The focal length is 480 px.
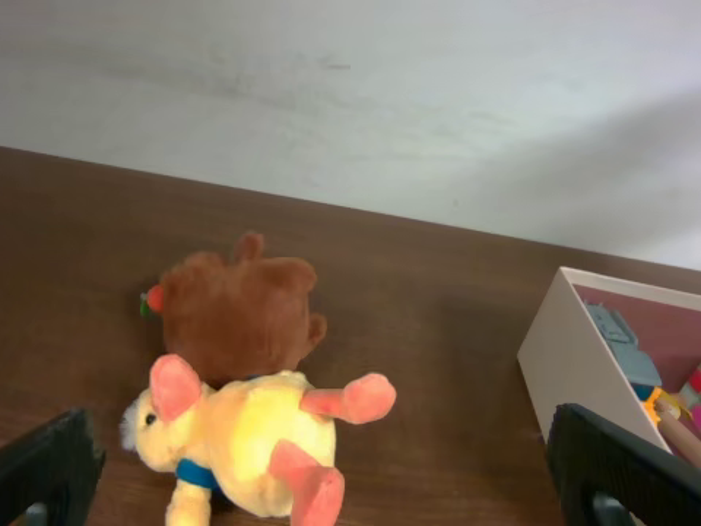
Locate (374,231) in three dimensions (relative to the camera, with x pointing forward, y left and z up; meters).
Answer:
(0.578, -0.028, 0.038)

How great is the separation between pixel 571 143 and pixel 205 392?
52.5 centimetres

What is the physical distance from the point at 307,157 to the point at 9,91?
0.380 m

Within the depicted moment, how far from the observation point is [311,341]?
1.108ft

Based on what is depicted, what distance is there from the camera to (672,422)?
1.179ft

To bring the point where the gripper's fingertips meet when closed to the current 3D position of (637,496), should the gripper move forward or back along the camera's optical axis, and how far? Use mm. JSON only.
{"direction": "back", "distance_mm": 22}

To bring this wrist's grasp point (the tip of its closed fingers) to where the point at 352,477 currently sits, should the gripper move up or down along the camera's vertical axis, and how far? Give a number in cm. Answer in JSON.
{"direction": "down", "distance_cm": 9.4}

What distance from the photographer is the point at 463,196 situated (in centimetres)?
62.1

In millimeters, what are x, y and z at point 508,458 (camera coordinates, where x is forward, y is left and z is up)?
(319, -105, -130)

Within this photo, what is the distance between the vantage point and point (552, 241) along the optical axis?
649 mm

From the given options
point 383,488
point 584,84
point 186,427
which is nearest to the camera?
point 186,427

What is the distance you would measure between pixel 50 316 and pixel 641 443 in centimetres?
38.5

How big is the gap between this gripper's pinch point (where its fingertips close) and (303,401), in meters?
0.141

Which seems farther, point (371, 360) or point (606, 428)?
point (371, 360)

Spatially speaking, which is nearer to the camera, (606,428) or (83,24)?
(606,428)

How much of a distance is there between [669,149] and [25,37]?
2.556 feet

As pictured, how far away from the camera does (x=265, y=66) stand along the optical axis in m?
0.547

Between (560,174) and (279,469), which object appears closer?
(279,469)

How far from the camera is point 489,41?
53.0 cm

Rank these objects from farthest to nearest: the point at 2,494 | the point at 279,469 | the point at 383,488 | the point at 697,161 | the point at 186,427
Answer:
the point at 697,161 > the point at 383,488 > the point at 186,427 > the point at 279,469 > the point at 2,494

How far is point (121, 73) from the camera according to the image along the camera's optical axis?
553 millimetres

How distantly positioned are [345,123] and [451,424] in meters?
0.380

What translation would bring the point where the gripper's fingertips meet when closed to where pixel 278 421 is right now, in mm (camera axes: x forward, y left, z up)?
(127, 29, -41)

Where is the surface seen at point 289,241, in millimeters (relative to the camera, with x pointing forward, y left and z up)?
(517, 67, 23)

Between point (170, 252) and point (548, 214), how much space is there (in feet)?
1.545

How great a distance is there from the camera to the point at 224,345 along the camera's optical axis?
0.938 ft

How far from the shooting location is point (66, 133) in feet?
1.932
